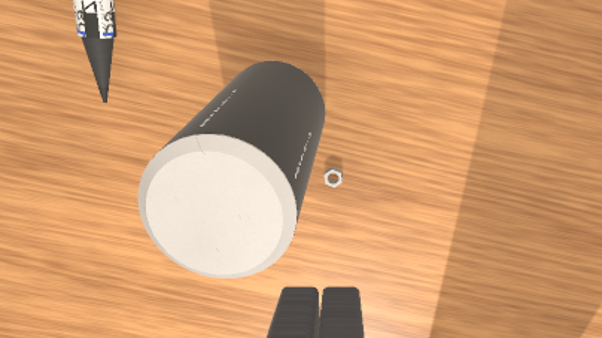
1. Say whether the arm needs to shift left or right to align with the marker. Answer in a sentence.
That's left.
2. To get the can straight ahead of the gripper, up or down in its camera view? Tell me briefly.
Up, in the image.
3. how far to the nut from the fingertips
[centimeters] Tell me briefly.
Estimated at 18.0 centimeters.
